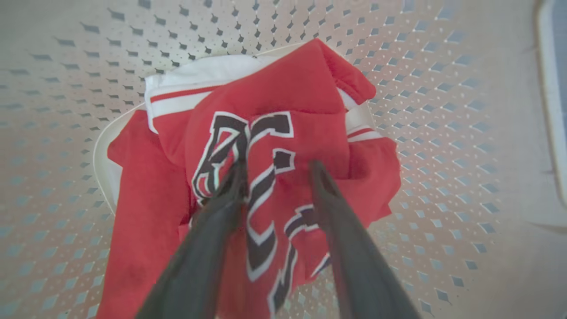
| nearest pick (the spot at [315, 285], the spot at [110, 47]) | the spot at [110, 47] |
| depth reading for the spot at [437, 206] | 16 centimeters |
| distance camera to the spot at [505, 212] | 12 centimeters |
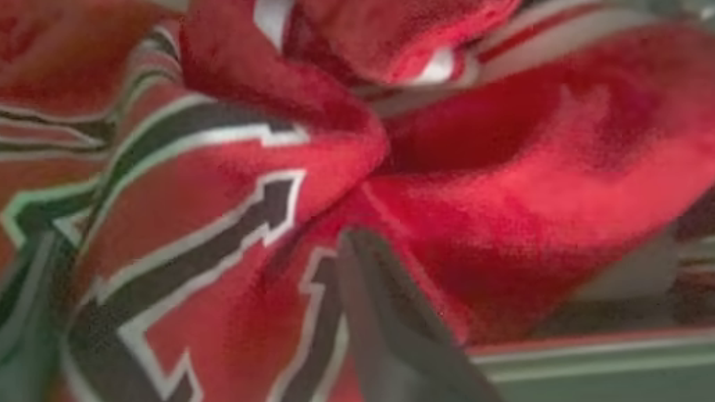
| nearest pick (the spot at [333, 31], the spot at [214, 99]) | the spot at [214, 99] |
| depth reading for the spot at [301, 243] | 12 centimeters |
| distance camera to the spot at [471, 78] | 15 centimeters |
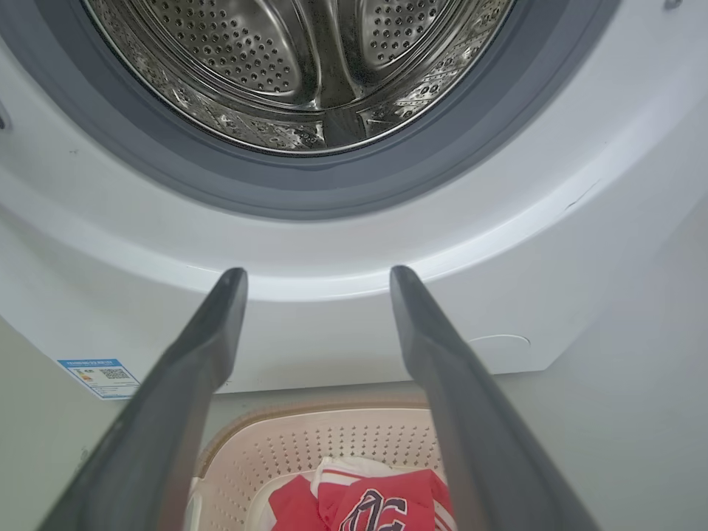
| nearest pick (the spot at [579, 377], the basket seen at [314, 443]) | the basket seen at [314, 443] |
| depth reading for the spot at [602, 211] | 29 centimeters |
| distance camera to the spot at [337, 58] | 55 centimeters |
